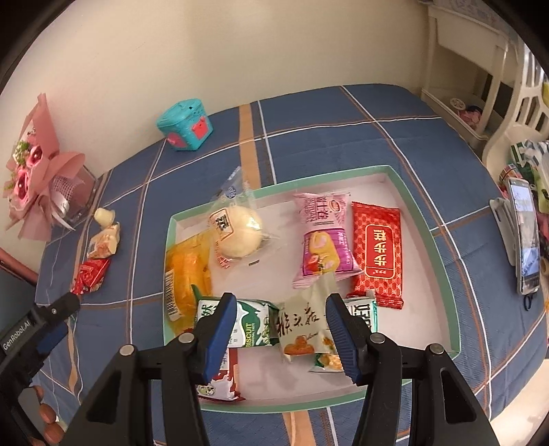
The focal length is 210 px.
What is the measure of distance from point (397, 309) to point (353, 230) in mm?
99

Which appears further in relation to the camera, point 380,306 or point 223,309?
point 380,306

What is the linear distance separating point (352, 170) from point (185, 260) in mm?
214

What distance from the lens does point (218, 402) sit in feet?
0.53

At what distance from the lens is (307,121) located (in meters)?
0.33

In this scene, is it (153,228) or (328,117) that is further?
(328,117)

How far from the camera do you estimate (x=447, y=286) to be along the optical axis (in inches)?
6.14

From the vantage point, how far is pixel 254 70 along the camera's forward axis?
0.34 metres

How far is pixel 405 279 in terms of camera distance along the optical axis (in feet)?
0.63

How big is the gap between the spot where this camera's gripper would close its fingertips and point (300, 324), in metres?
0.05

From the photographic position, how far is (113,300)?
25.2 centimetres

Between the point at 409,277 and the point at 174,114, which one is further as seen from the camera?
the point at 174,114

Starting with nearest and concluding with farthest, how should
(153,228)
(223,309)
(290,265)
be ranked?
1. (223,309)
2. (290,265)
3. (153,228)

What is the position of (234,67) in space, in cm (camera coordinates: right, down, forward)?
(-9.1, -36.4, 32.3)

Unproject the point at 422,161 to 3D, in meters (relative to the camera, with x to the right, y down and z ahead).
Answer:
(0.222, -0.124, 0.254)

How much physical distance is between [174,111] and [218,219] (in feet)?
0.90

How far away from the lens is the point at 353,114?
1.061ft

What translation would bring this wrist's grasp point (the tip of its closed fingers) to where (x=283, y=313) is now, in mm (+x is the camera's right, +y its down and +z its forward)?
(3, 28, 54)

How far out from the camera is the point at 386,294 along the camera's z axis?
0.18 meters

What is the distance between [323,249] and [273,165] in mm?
168

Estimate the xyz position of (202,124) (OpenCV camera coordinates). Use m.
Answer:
(-0.146, -0.224, 0.342)

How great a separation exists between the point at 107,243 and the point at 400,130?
1.769ft

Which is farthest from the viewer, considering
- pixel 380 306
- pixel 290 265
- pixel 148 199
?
pixel 148 199

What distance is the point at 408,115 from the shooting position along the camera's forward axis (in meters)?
0.31

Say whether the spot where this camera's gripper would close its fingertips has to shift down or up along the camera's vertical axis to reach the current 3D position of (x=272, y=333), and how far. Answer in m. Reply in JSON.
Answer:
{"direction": "down", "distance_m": 0.045}

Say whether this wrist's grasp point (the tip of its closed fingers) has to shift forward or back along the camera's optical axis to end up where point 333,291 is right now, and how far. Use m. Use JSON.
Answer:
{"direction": "forward", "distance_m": 0.028}

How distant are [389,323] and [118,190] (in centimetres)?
54.7
